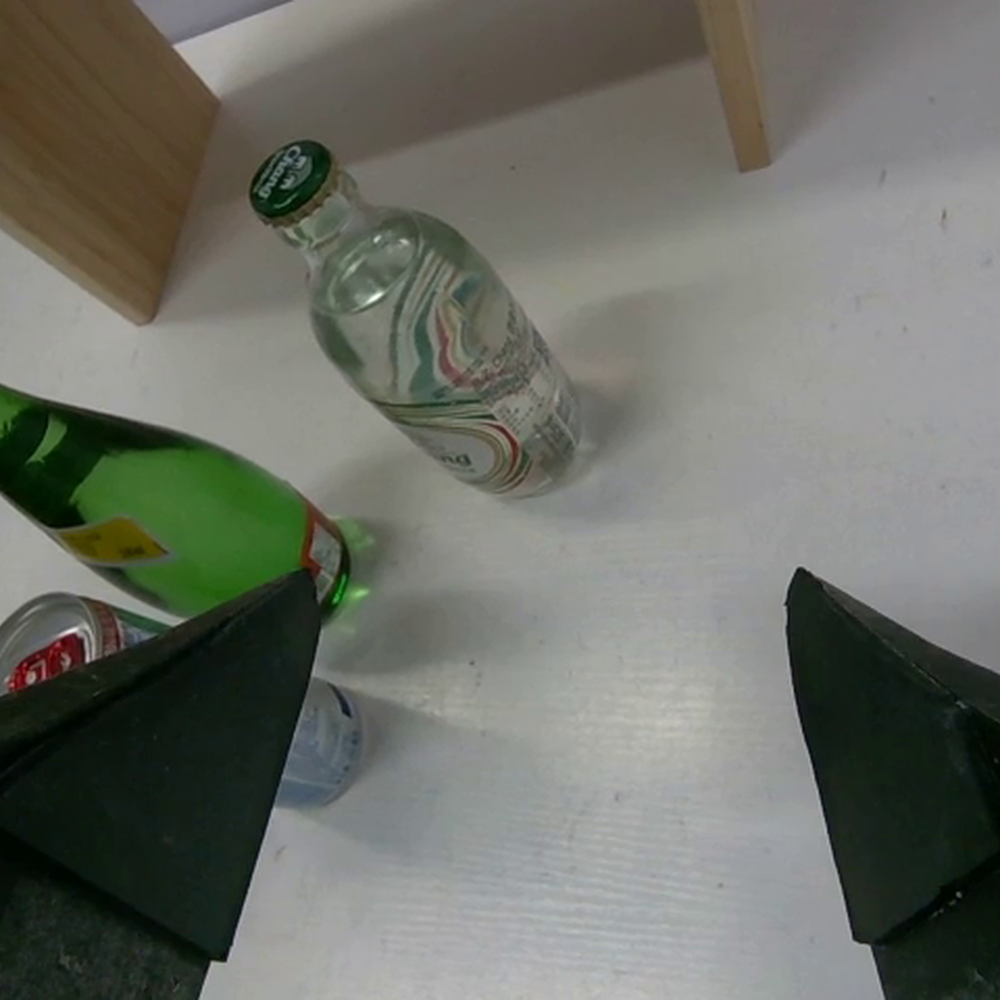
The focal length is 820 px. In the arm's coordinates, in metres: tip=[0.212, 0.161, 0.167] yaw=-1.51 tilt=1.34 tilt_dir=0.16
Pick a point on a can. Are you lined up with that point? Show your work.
Can: pixel (57, 634)
Spot straight below the gripper: (743, 735)
Gap right in the picture ≈ -0.170 m
Gap up in the picture ≈ 0.017 m
Picture right, in the arm's axes = (cos(yaw), sin(yaw)) = (cos(-1.51), sin(-1.51)) = (0.061, -0.998)
Picture up, in the arm's axes = (-sin(yaw), cos(yaw)) = (0.998, 0.061)
Move = gap right * picture right + gap up * picture up = -0.170 * (0.061, -0.998) + 0.017 * (0.998, 0.061) = (0.007, 0.171) m
New position = tip + move = (0.212, 0.161) + (0.007, 0.171) = (0.219, 0.332) m
Length of the move = sqrt(0.007^2 + 0.171^2) = 0.171 m
Lined up (within 0.02 m)? 0.171 >= 0.02, so no
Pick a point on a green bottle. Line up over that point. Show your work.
Green bottle: pixel (173, 519)
Spot straight below the gripper: (743, 735)
Gap right in the picture ≈ -0.172 m
Gap up in the picture ≈ 0.068 m
Picture right, in the arm's axes = (cos(yaw), sin(yaw)) = (cos(-1.51), sin(-1.51)) = (0.061, -0.998)
Picture up, in the arm's axes = (-sin(yaw), cos(yaw)) = (0.998, 0.061)
Move = gap right * picture right + gap up * picture up = -0.172 * (0.061, -0.998) + 0.068 * (0.998, 0.061) = (0.057, 0.176) m
New position = tip + move = (0.212, 0.161) + (0.057, 0.176) = (0.269, 0.337) m
Length of the move = sqrt(0.057^2 + 0.176^2) = 0.185 m
Already lined up (within 0.02 m)? 0.185 >= 0.02, so no
